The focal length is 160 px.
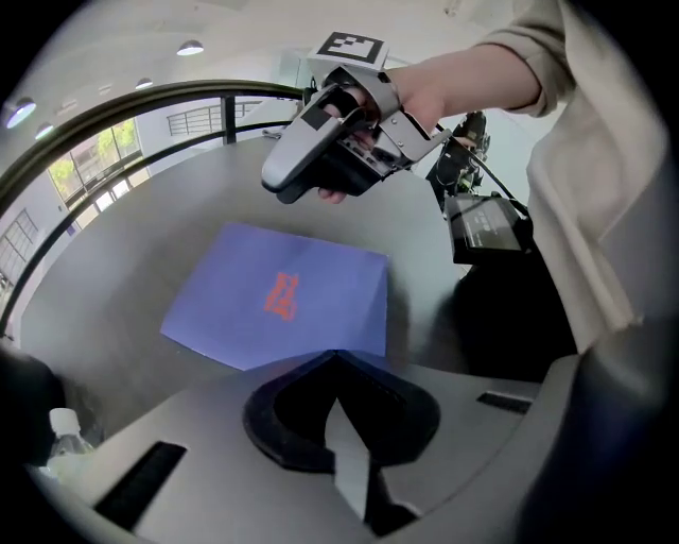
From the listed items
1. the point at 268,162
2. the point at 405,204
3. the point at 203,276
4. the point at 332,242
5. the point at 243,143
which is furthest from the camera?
the point at 243,143

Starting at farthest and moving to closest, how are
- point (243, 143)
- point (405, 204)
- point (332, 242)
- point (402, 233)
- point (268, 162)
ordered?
point (243, 143) → point (405, 204) → point (402, 233) → point (332, 242) → point (268, 162)

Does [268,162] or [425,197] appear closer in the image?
[268,162]

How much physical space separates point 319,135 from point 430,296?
243 mm

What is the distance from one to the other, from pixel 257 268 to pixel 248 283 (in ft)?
0.071

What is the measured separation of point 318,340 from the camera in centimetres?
14.8

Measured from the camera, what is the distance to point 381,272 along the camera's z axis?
8.53 inches

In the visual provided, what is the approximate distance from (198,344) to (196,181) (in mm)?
383

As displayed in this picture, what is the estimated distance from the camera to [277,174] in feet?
0.392

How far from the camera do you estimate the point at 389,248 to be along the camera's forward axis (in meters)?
0.258

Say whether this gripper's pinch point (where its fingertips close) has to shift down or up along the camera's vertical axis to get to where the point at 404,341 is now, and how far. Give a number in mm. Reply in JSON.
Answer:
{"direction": "down", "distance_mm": 27}

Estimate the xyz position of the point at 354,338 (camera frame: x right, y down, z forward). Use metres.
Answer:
(0.020, 0.068, 0.157)

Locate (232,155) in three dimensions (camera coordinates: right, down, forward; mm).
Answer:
(-331, -379, 397)

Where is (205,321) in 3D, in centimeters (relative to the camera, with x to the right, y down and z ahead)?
(-13.0, 4.9, 13.1)

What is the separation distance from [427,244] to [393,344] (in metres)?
0.223

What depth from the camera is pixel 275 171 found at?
0.119 metres

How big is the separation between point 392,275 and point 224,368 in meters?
0.226

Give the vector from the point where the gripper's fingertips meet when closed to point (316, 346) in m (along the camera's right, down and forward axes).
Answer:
(-0.026, 0.018, 0.035)

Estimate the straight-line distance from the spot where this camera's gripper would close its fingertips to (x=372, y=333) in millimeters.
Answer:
65

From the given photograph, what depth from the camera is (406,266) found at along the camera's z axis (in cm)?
24.2

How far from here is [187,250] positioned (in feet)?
0.558

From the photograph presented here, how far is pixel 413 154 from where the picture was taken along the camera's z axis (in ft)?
0.388

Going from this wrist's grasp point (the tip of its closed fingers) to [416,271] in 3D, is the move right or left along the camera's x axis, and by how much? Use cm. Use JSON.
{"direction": "right", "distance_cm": 12.2}

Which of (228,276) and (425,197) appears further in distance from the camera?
(425,197)

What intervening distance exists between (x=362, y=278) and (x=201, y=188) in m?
0.379

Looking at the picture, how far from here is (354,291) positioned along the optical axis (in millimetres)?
190
